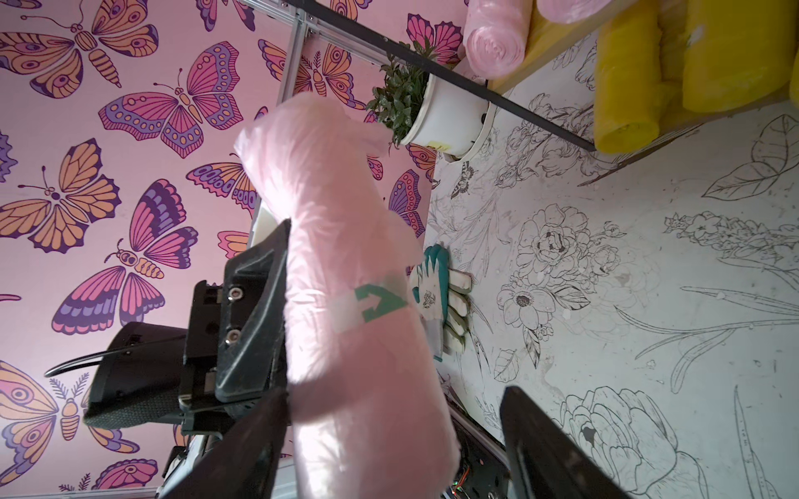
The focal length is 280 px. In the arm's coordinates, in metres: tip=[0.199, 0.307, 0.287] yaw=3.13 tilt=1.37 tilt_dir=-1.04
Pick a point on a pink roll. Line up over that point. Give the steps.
Pink roll: pixel (497, 19)
Going straight down, the gripper lands at: (791, 419)
Error right in the image ≈ 0.038 m, after correcting for the viewing angle (in raw pixels, the point is left of the landing spot)
Error up in the image ≈ 0.226 m
Image right, in the arm's axes = (cos(yaw), sin(yaw)) = (cos(3.13), sin(3.13)) = (-1.000, 0.012)
Image up, in the arm's axes = (-sin(yaw), cos(yaw)) = (-0.012, -1.000)
Move = error right × image right + error up × image up = 0.038 × (-1.000, 0.012) + 0.226 × (-0.012, -1.000) = (-0.041, -0.226) m
Target = tip + move = (0.199, 0.307) + (-0.041, -0.226) = (0.158, 0.081) m
Distance to move = √((-0.041)² + (-0.226)²) = 0.230 m
Lined up already (within 0.02 m)? 0.230 ≥ 0.02, so no
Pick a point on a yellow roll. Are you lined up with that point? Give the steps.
Yellow roll: pixel (628, 99)
Going straight down, the gripper lands at: (791, 419)
Error right in the image ≈ 0.033 m, after correcting for the viewing angle (in raw pixels, the point is left of the landing spot)
Error up in the image ≈ 0.236 m
Image right, in the arm's axes = (cos(yaw), sin(yaw)) = (cos(3.13), sin(3.13)) = (-1.000, 0.012)
Image up, in the arm's axes = (-sin(yaw), cos(yaw)) = (-0.012, -1.000)
Move = error right × image right + error up × image up = 0.033 × (-1.000, 0.012) + 0.236 × (-0.012, -1.000) = (-0.036, -0.236) m
Target = tip + move = (0.199, 0.307) + (-0.036, -0.236) = (0.163, 0.071) m
Distance to move = √((-0.036)² + (-0.236)²) = 0.239 m
Lined up (within 0.02 m)? 0.239 ≥ 0.02, so no
